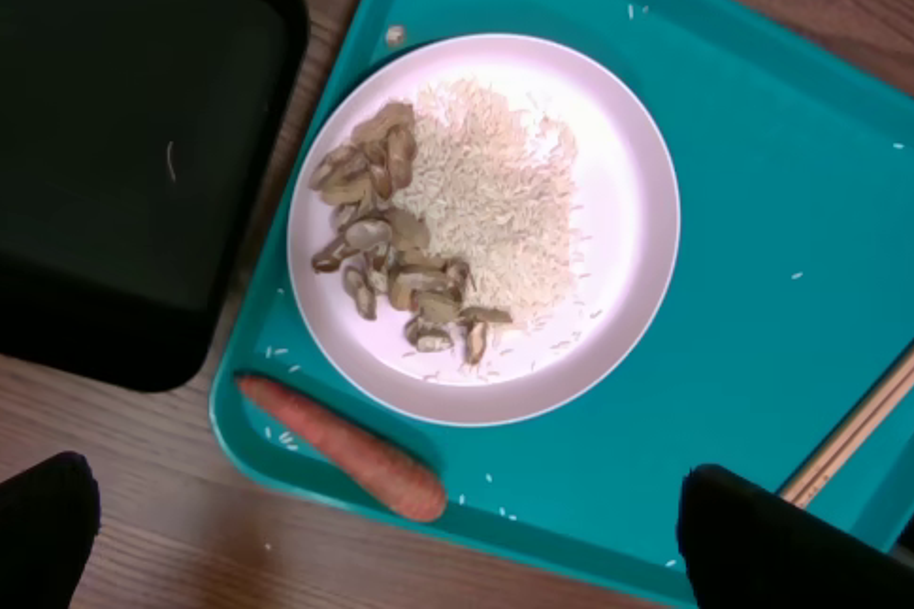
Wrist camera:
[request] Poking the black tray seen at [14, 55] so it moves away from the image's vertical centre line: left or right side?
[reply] right
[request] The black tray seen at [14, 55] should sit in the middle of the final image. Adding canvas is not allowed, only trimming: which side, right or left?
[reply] right
